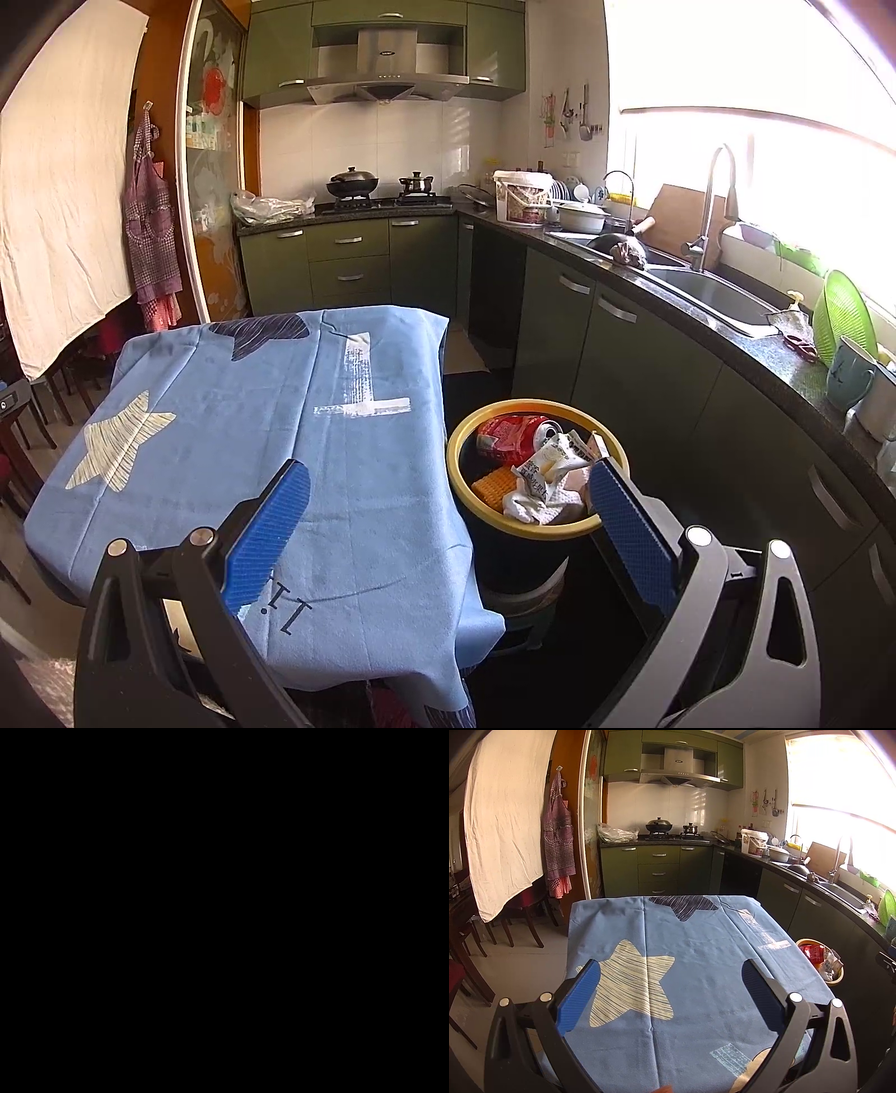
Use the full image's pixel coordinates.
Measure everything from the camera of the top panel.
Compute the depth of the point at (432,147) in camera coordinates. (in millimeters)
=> 2007
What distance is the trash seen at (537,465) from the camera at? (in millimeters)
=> 340
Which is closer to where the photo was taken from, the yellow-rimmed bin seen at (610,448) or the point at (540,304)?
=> yellow-rimmed bin seen at (610,448)
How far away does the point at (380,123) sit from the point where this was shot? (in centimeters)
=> 183.6
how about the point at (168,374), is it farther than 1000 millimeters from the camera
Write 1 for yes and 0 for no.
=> 0
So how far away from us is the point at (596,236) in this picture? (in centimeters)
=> 110.8
